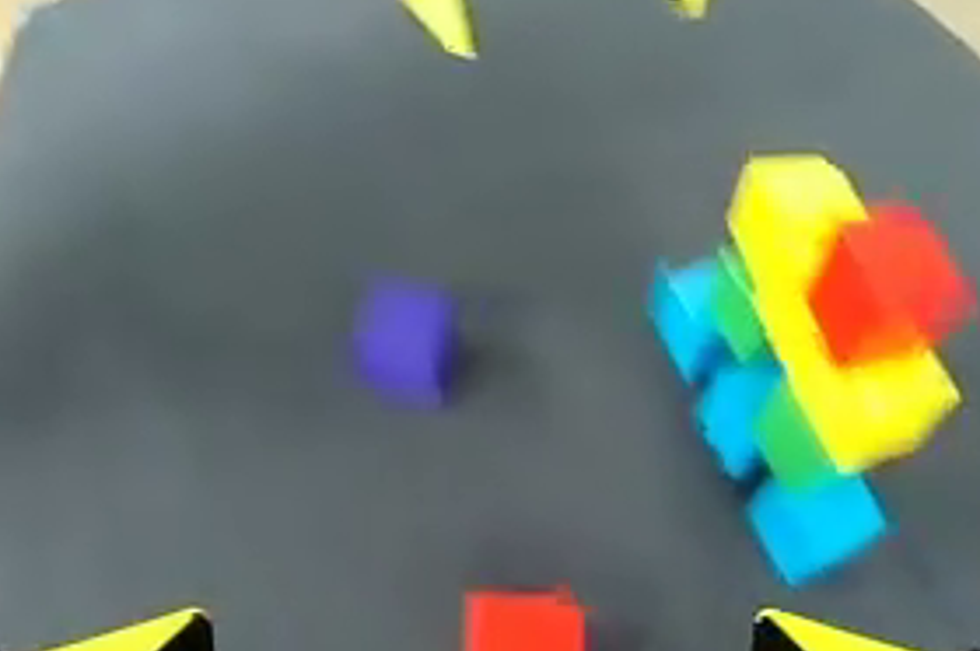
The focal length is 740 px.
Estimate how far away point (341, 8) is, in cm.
43.6
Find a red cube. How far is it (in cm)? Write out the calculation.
Pixel: (523, 635)
Endpoints: (467, 649), (586, 649)
Apparent span = 586 − 467 = 119 px
Actual span ≈ 3.3 cm
Distance = focal length × actual span / apparent span = 740 × 3.3 / 119 = 20.5 cm
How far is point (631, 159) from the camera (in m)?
0.35
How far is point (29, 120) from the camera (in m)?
0.39
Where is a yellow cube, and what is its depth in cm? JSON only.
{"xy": [792, 197], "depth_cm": 21.1}
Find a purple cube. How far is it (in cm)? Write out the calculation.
Pixel: (404, 327)
Endpoints: (404, 281), (404, 400)
Apparent span = 400 − 281 = 119 px
Actual span ≈ 4.3 cm
Distance = focal length × actual span / apparent span = 740 × 4.3 / 119 = 26.7 cm
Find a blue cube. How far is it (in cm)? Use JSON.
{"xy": [817, 526], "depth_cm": 21.7}
